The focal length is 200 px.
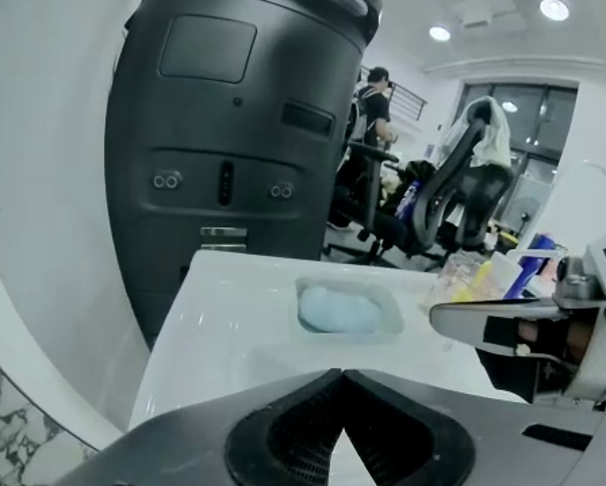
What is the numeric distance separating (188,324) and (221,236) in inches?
12.04

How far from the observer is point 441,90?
14.332ft

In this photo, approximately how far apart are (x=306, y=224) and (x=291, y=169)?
13.9cm

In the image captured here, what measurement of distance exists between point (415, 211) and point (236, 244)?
0.76 metres

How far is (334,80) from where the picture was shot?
38.7 cm

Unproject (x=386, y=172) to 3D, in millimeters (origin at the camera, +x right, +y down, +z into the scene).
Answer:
(456, -409, 1080)

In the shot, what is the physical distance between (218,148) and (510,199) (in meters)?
5.33

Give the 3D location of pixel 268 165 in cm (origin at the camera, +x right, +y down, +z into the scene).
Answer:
(-7.2, -15.8, 41.7)

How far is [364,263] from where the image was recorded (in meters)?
1.18

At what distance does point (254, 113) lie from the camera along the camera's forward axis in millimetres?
363

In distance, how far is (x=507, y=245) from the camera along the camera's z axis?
2.58m

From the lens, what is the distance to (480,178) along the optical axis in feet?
3.23

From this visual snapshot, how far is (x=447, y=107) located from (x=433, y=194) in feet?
19.86

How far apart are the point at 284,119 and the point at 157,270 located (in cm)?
41.2

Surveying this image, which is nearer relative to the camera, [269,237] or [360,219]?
[269,237]

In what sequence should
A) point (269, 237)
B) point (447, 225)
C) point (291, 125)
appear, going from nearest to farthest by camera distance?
point (291, 125) < point (269, 237) < point (447, 225)

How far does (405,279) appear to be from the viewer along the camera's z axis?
10.55 inches

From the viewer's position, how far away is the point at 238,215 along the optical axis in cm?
43.7

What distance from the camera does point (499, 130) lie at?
622 millimetres

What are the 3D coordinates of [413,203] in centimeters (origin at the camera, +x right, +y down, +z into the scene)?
(49.6, -19.1, 85.2)

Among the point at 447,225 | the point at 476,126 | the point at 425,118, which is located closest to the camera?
the point at 476,126

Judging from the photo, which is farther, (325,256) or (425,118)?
(425,118)

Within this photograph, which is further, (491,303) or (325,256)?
(325,256)
